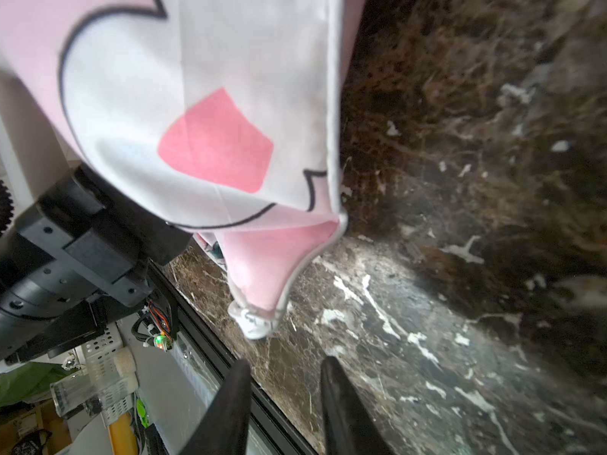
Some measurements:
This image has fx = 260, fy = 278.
Operator: What is the distance between the camera and point (2, 268)?
(A) 12.3cm (B) 81.6cm (C) 43.5cm (D) 23.2cm
Robot: A
Operator: Which of the two, point (131, 395) or point (9, 311), is further from the camera?
(A) point (131, 395) (B) point (9, 311)
Robot: A
Operator: What's the depth of point (408, 67) in this frame?
(A) 5.0cm (B) 10.3cm (C) 2.4cm (D) 21.3cm
Robot: B
